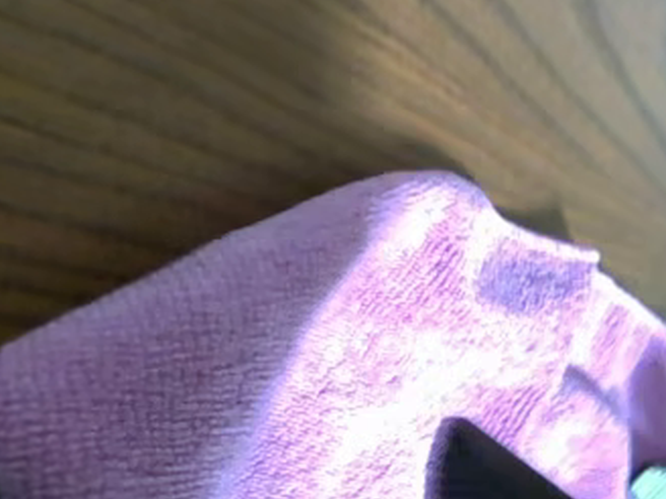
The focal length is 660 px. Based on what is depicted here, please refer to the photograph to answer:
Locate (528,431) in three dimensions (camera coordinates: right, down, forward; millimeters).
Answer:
(53, 51, 198)

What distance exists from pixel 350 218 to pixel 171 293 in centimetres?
4.1

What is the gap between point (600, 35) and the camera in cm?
20.1

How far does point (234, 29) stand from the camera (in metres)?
0.110

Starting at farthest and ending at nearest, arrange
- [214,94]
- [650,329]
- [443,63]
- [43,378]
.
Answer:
[650,329] → [443,63] → [214,94] → [43,378]

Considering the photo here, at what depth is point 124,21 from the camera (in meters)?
0.096

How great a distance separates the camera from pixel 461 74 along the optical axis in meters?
0.159

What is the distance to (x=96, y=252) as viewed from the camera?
0.103 meters

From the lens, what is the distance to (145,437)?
0.303 ft

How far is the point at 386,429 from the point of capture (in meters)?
0.150

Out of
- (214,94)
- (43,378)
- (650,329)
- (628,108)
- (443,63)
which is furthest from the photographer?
(650,329)

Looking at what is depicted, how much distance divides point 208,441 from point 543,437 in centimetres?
13.5

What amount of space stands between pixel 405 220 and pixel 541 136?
0.075 metres

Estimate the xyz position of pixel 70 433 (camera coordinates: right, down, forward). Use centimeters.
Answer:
(-3.6, 2.5, 8.7)

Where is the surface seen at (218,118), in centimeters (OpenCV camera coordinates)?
(-2.0, -2.3, 11.3)

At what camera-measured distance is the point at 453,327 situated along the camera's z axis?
15.7 centimetres

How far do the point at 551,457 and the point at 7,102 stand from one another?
18.5 cm

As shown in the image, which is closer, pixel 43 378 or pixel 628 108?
pixel 43 378

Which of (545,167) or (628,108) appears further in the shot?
(628,108)

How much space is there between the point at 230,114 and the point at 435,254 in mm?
56

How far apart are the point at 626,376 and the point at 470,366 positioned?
12.6 cm

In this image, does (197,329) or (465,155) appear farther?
(465,155)

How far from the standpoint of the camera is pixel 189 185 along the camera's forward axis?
0.112 meters
